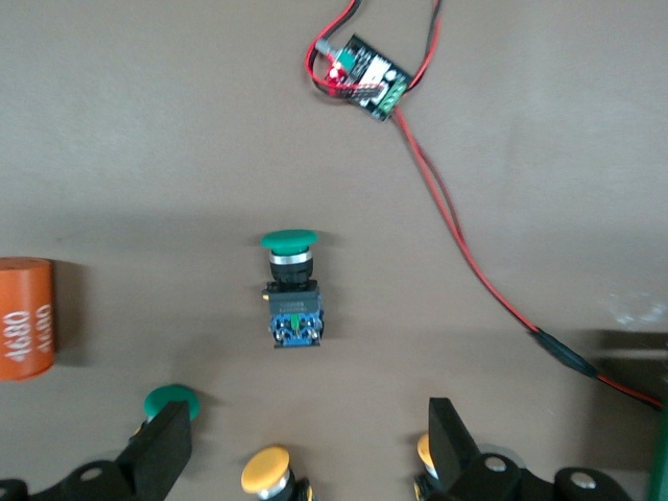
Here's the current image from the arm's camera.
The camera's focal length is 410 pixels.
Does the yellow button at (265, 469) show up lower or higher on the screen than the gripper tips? lower
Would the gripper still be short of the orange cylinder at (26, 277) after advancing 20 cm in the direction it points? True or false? false
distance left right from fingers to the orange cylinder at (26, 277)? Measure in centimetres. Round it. left 20 cm
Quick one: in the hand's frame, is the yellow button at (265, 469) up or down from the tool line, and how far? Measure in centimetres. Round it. down 11 cm
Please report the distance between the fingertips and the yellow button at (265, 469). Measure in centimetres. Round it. approx. 17 cm
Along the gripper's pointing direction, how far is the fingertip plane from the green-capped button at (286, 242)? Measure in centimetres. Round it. approx. 10 cm
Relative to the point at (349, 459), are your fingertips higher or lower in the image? higher
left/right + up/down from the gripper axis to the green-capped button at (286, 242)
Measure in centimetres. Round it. left 2 cm, up 6 cm
